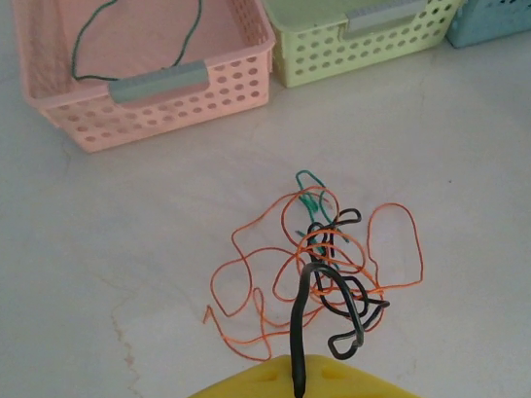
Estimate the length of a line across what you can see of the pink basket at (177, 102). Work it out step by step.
Physical size ≈ 20.4 cm
Opposite edges: (21, 76), (269, 76)
Apparent size = 269 - 21 = 248 px
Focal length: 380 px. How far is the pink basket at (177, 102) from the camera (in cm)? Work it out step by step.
Distance from the camera = focal length · physical size / apparent size = 380 · 20.4 / 248 = 31.3 cm
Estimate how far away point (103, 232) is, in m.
0.342
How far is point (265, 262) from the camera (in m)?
0.333
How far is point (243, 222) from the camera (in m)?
0.348
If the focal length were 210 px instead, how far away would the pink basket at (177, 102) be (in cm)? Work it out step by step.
Distance from the camera = focal length · physical size / apparent size = 210 · 20.4 / 248 = 17.3 cm
